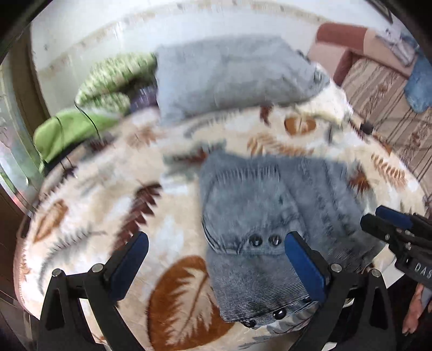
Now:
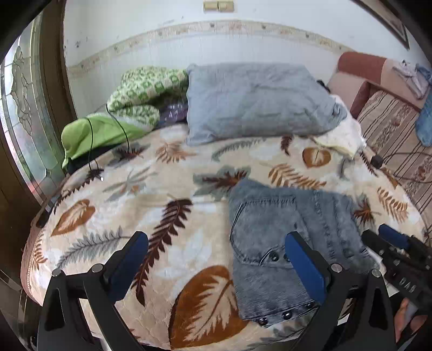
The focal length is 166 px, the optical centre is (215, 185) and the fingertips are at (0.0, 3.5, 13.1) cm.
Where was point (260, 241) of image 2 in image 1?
[237, 223]
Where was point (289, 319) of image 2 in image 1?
[283, 318]
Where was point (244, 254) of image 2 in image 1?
[218, 241]
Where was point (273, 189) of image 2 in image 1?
[250, 159]
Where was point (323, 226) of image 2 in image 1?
[316, 198]
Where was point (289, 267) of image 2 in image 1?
[276, 253]
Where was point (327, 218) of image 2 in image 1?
[320, 189]
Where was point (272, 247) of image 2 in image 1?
[253, 228]
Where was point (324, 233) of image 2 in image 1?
[318, 206]
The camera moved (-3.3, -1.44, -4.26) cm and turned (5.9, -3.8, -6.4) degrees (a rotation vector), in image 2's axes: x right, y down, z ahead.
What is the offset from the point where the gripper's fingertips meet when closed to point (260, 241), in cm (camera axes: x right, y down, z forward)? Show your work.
Match in image 1: (237, 223)
Lens distortion: too large to triangulate
Depth ≈ 21.7 cm
Right of the camera ≈ 6.4 cm
Down from the camera ≈ 7.8 cm
From the fingertips = (right, down, depth) - fingertips = (6.4, 7.8, 21.7) - (0.0, 3.5, 13.1) = (6.4, 4.3, 8.6) cm
If I closed now, would that point be between the fingertips? no
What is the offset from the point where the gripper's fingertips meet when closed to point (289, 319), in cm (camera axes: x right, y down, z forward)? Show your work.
Match in image 1: (283, 318)
Lens distortion: too large to triangulate
Depth ≈ 13.6 cm
Right of the camera ≈ 9.0 cm
Down from the camera ≈ 16.2 cm
From the fingertips = (right, down, depth) - fingertips = (9.0, 16.2, 13.6) - (0.0, 3.5, 13.1) = (9.0, 12.7, 0.5) cm
If I closed now, would that point be between the fingertips? no
